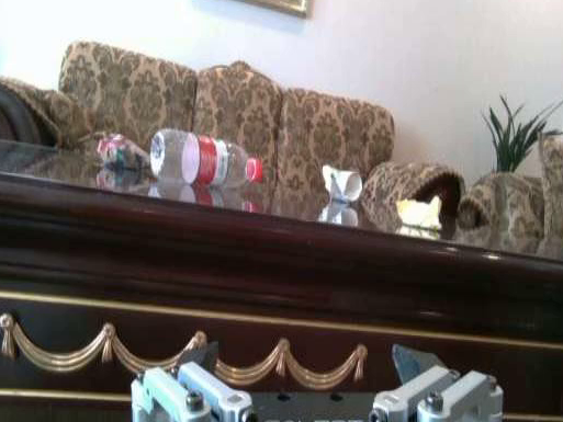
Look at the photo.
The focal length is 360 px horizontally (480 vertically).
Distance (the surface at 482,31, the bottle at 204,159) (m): 2.89
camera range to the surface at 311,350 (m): 0.48
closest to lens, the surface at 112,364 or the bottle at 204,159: surface at 112,364
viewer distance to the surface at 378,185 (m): 2.13
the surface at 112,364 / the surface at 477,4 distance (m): 3.17
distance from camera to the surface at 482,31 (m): 2.77
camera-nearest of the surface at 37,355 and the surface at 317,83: surface at 37,355
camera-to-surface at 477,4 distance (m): 2.76
